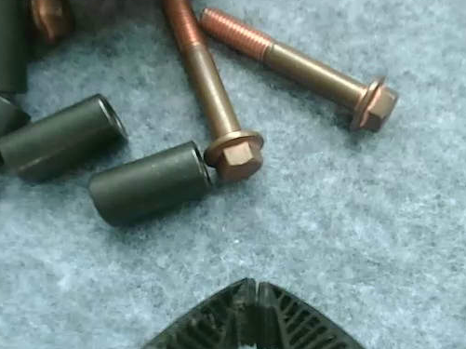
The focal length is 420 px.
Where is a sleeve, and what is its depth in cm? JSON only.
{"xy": [150, 181], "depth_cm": 12.9}
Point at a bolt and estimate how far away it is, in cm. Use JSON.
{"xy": [208, 79], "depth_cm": 14.2}
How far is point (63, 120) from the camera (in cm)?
13.1
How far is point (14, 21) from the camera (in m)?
0.134
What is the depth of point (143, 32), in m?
0.153
